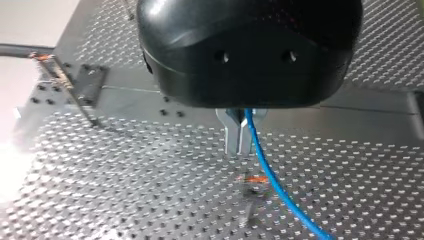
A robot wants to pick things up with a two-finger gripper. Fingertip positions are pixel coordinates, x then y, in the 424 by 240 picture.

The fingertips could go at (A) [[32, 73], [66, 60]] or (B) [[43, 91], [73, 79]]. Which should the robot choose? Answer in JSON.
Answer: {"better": "A", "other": "misses"}

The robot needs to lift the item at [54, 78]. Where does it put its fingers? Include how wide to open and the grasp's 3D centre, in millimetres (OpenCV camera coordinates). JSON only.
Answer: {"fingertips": [[35, 75], [64, 62]], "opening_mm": 41, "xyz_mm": [-234, -82, 436]}

